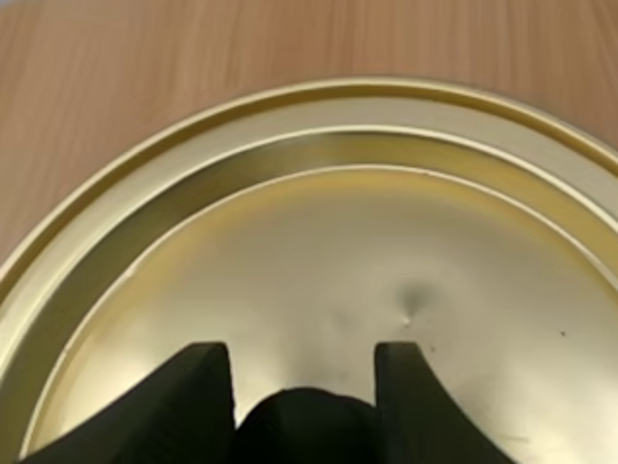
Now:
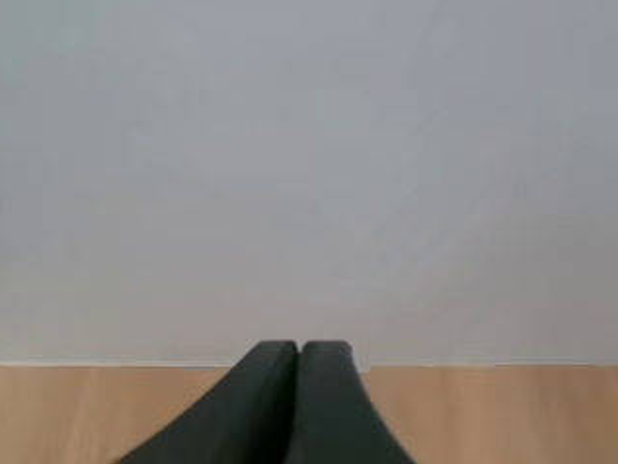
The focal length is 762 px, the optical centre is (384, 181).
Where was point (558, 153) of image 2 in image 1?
out of view
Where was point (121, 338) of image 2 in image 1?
out of view
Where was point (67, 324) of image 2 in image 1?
out of view
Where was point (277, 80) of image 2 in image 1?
out of view
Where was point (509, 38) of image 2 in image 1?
out of view
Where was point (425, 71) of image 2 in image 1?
out of view
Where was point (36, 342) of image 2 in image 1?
out of view
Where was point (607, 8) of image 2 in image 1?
out of view
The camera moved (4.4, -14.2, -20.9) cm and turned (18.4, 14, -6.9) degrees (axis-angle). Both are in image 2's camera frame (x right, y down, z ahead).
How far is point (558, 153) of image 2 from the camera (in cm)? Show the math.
In image 1: out of view, so can't triangulate
Estimated depth ≈ 43.0 cm
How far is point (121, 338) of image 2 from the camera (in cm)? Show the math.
In image 1: out of view, so can't triangulate
Estimated depth ≈ 54.0 cm
